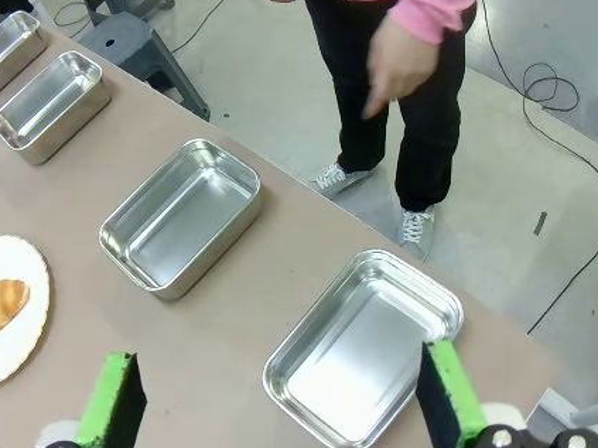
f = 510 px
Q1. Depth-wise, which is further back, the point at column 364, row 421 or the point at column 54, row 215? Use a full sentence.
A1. Of the point at column 364, row 421 and the point at column 54, row 215, the more distant from the viewpoint is the point at column 54, row 215.

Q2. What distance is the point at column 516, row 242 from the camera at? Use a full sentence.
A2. The camera sees the point at column 516, row 242 at a depth of 149.1 cm.

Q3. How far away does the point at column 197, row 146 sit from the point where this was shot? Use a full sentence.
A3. The estimated depth of the point at column 197, row 146 from the camera is 61.9 cm.

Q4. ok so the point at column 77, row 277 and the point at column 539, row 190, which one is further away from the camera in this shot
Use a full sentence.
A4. Given the point at column 77, row 277 and the point at column 539, row 190, the farther one from the lens is the point at column 539, row 190.

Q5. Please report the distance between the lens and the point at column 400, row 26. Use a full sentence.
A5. The depth of the point at column 400, row 26 is 61.1 cm.

